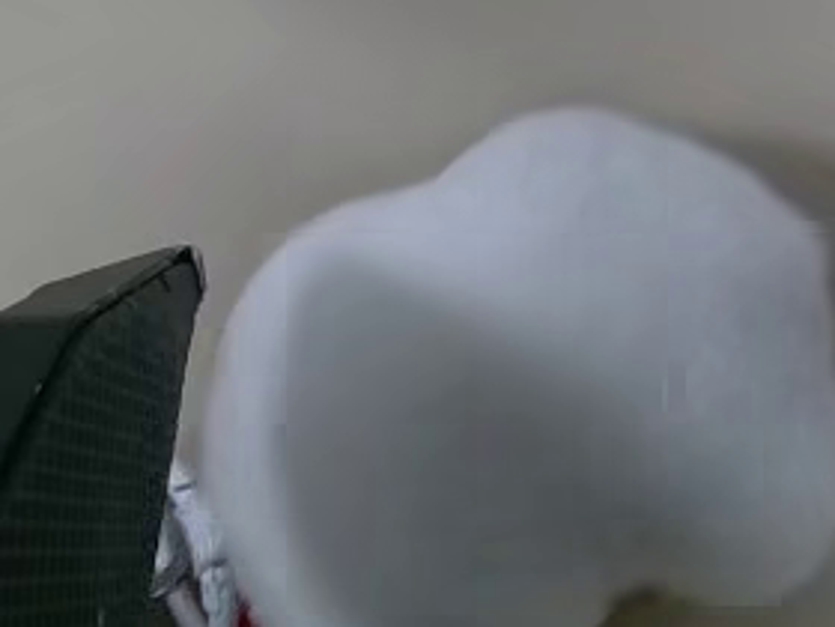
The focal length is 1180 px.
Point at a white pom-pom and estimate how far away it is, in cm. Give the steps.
Position in the image: (538, 410)
Edges: (229, 559), (827, 274)
Size in pixels = √((827 − 229)² + (559 − 274)²) = 662 px
True size ≈ 6.3 cm
Distance from the camera = focal length × true size ÷ size in pixels = 1180 × 6.3 ÷ 662 = 11.2 cm
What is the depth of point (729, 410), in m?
0.107
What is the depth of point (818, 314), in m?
0.113
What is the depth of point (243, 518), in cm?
10.7
